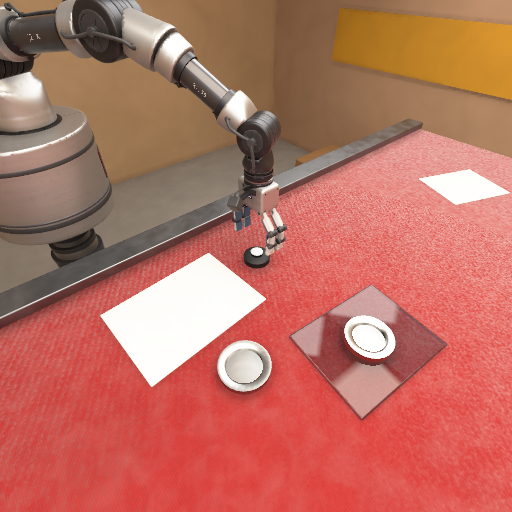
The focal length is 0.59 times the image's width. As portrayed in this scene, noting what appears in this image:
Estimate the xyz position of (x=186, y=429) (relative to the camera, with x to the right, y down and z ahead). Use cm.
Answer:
(-11.7, 29.1, 51.8)

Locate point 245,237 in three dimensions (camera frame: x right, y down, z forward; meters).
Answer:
(-0.030, -0.053, 0.888)

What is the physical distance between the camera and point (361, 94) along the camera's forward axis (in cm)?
238.4

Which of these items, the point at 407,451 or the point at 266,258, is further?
the point at 266,258

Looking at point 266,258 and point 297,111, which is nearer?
point 266,258

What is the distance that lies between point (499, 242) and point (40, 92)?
1282 millimetres

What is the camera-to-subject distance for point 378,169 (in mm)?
1196

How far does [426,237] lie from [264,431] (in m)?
0.70

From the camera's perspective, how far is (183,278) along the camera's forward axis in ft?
2.51

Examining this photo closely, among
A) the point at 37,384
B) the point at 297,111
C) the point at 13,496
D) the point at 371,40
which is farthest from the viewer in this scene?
the point at 297,111

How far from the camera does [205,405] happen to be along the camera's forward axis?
0.55m

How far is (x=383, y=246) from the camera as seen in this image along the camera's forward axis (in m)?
0.86

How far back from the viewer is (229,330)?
2.166ft

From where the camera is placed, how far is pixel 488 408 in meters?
0.55

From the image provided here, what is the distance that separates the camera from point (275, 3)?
2655 millimetres

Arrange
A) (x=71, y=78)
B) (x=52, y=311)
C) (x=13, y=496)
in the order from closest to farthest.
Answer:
(x=13, y=496) → (x=52, y=311) → (x=71, y=78)

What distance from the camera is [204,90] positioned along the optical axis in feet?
1.83

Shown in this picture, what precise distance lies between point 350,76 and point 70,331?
2579 mm

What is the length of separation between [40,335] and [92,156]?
1.584ft

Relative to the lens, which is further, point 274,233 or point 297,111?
point 297,111

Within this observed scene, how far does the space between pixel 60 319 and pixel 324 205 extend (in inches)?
31.23

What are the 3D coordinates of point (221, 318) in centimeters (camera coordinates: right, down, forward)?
(-7.6, 13.7, 67.8)

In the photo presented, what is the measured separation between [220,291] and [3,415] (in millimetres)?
447
